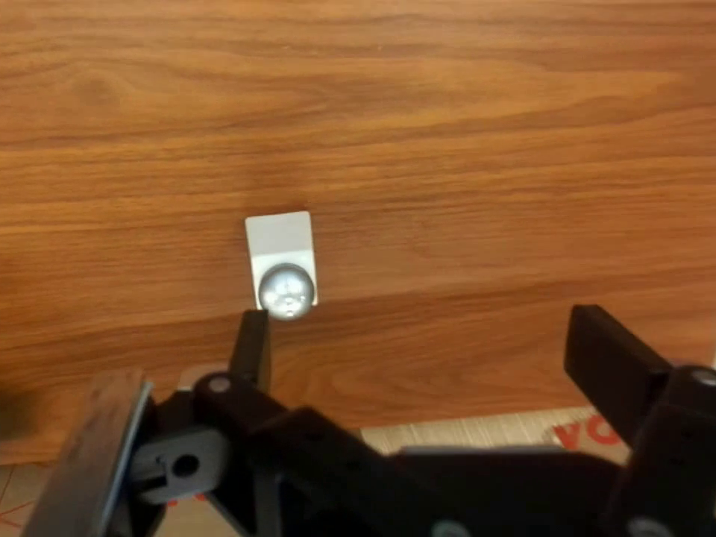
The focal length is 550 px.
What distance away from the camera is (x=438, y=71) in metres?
0.30

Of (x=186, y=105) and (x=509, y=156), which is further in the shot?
(x=509, y=156)

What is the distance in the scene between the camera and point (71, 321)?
0.32 m

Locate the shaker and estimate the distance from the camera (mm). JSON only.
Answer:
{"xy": [282, 239], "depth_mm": 290}

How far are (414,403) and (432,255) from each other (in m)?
0.11

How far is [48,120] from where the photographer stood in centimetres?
27.5

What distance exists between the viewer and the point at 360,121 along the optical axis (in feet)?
1.00

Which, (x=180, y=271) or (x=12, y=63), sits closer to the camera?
(x=12, y=63)

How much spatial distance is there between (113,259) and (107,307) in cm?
3.2

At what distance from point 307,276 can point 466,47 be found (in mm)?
150

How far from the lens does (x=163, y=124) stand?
0.939 feet

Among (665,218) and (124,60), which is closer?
(124,60)

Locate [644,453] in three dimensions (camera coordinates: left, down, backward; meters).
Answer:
(-0.046, 0.030, -0.090)

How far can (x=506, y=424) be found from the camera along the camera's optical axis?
406 mm

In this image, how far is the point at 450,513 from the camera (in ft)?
0.24

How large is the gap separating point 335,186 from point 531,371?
0.639 ft

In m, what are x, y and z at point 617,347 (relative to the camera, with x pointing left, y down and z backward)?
(-0.065, 0.020, -0.141)

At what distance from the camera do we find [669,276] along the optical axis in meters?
0.38
